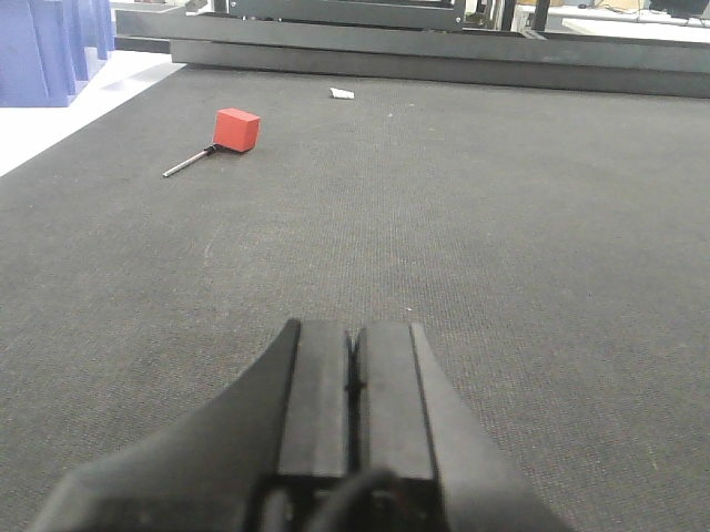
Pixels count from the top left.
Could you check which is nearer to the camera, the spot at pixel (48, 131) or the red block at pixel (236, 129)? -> the red block at pixel (236, 129)
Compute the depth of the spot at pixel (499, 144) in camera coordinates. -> approx. 67.6 cm
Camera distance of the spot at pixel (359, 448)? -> approx. 8.1 cm
